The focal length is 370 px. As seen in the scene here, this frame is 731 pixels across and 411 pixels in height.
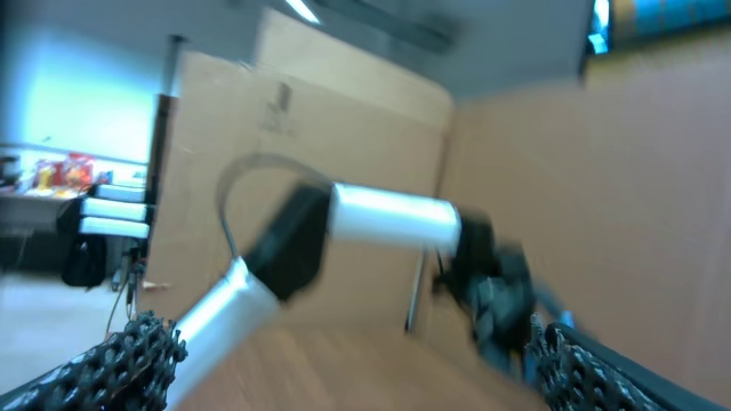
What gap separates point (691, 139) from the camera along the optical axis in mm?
587

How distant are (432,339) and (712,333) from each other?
681mm

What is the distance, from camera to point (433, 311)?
3.670ft

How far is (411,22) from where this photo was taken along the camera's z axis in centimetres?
319.1

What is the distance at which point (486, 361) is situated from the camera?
43.5cm

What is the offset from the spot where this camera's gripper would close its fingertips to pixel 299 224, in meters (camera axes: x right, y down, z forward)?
(-0.065, -0.013, 0.296)

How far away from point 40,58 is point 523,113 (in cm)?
355.0

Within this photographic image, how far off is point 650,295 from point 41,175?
326.2 cm

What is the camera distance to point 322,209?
1.313ft

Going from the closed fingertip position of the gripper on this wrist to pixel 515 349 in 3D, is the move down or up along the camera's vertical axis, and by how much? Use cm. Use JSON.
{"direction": "down", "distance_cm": 14.4}

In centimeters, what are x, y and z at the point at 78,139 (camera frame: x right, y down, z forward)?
(-229.7, -51.9, 296.8)

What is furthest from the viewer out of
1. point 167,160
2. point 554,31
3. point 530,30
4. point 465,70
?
point 465,70

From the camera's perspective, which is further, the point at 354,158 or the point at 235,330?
the point at 354,158

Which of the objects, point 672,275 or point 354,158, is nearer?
point 672,275

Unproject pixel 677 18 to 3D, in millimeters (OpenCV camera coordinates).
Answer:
(718, -422, 837)

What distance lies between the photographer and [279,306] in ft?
1.307

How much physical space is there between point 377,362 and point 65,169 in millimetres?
2730

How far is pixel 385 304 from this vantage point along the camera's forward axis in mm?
1169

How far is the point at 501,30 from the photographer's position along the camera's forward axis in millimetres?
2295

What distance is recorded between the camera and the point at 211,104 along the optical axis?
2.957 ft

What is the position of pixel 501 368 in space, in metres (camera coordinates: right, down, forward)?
(0.158, 0.186, 0.417)

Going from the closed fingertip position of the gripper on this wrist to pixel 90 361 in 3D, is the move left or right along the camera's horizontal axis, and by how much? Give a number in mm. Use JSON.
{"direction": "left", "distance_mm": 51}

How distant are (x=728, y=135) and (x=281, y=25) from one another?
0.914 metres

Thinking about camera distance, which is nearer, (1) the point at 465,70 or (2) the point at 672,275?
(2) the point at 672,275

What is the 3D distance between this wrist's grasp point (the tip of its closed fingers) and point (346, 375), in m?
0.868

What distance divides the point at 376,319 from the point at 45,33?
3402 millimetres

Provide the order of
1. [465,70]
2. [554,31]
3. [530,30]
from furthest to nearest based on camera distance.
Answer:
[465,70]
[530,30]
[554,31]
